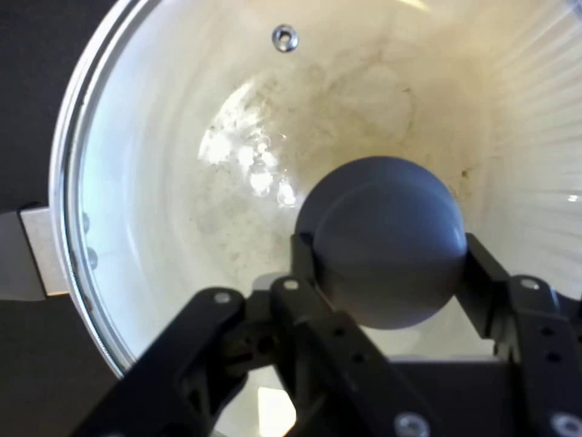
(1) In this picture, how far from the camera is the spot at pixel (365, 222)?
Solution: about 14.9 cm
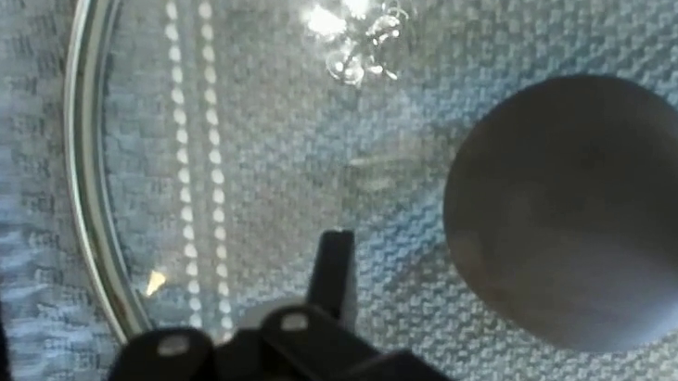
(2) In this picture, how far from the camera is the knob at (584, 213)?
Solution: about 13.6 cm
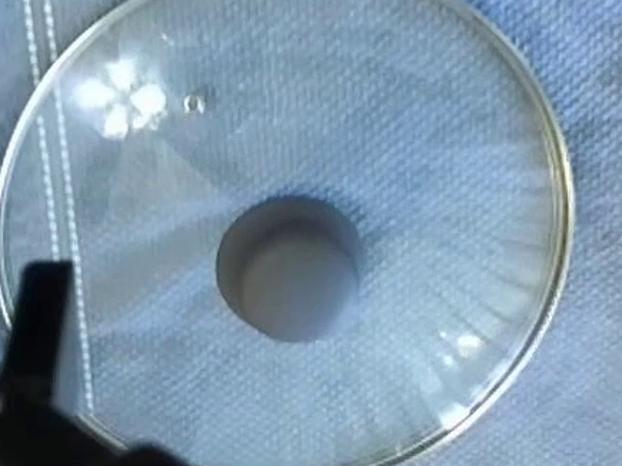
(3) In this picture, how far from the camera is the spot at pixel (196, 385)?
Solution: about 50.5 cm
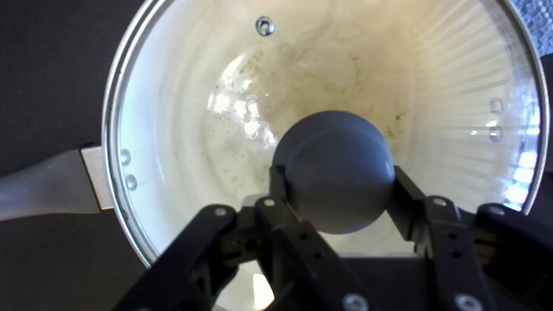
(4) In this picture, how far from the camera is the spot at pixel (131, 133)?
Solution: about 19.6 cm
